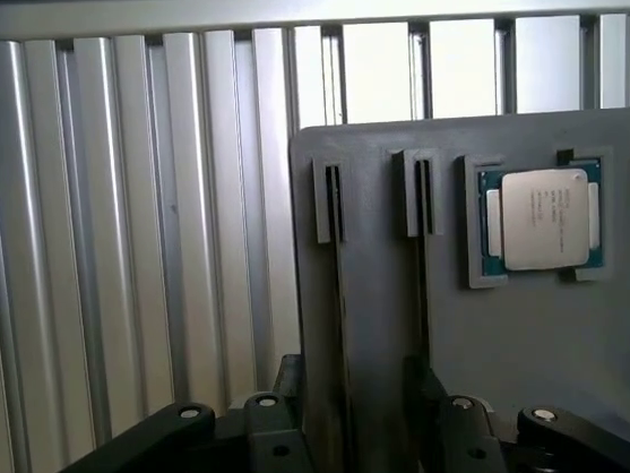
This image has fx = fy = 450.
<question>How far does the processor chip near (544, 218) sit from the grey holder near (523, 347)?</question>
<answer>about 0.062 meters</answer>
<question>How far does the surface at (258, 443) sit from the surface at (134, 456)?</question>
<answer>about 0.023 meters</answer>
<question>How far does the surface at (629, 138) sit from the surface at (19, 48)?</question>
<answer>about 0.278 meters</answer>
